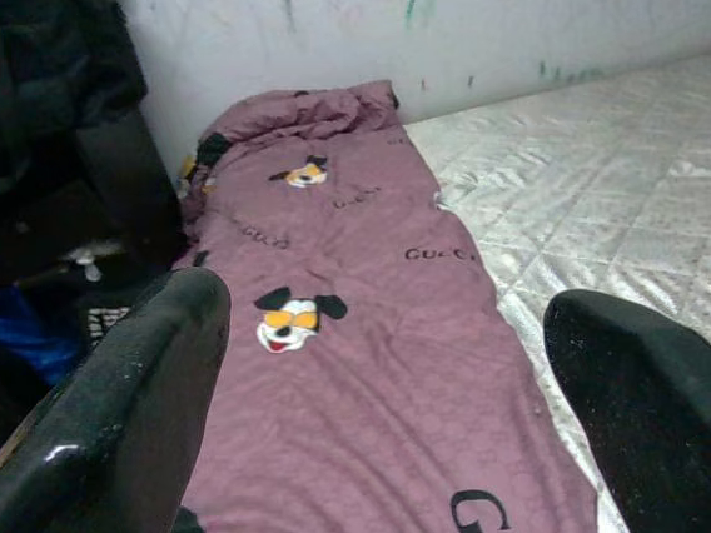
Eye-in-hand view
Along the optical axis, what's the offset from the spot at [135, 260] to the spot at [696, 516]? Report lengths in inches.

-37.5 inches

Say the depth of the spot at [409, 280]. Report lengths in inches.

26.9 inches

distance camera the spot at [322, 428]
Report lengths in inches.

20.2 inches

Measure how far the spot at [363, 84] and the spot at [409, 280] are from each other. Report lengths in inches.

27.1 inches

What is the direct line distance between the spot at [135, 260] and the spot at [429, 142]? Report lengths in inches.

26.6 inches

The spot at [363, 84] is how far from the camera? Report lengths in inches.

47.4 inches

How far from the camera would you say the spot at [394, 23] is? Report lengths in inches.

46.7 inches

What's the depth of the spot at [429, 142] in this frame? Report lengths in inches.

45.4 inches

